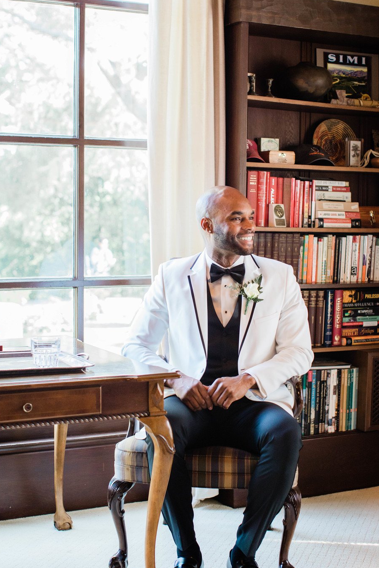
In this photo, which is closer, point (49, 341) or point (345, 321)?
point (49, 341)

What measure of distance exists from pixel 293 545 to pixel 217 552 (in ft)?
1.06

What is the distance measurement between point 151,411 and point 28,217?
1397mm

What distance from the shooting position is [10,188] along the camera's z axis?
311 centimetres

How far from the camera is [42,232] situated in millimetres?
3185

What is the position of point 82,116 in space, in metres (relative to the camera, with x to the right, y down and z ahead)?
(-0.50, -0.79, 3.19)

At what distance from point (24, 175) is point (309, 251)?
1.43 m

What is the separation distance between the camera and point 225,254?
9.07 ft

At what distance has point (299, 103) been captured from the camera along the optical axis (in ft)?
10.8

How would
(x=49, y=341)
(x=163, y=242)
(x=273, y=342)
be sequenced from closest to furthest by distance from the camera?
(x=49, y=341) → (x=273, y=342) → (x=163, y=242)

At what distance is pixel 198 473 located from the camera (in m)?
2.36

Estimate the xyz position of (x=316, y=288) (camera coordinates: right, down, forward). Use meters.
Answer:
(0.64, 0.02, 3.42)

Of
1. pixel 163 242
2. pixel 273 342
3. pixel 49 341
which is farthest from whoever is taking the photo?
pixel 163 242

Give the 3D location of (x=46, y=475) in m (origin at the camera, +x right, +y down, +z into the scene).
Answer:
(-0.64, 0.86, 3.06)

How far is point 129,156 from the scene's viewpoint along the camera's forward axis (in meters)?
3.32

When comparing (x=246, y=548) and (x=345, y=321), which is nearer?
(x=246, y=548)

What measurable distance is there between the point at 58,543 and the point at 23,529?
227mm

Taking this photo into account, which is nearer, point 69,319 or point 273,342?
point 273,342

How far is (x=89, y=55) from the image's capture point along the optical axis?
320 cm

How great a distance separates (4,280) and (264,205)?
4.19ft

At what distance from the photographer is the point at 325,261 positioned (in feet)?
11.2

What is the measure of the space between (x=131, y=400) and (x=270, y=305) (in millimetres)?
799

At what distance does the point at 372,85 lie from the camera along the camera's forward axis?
12.0 feet
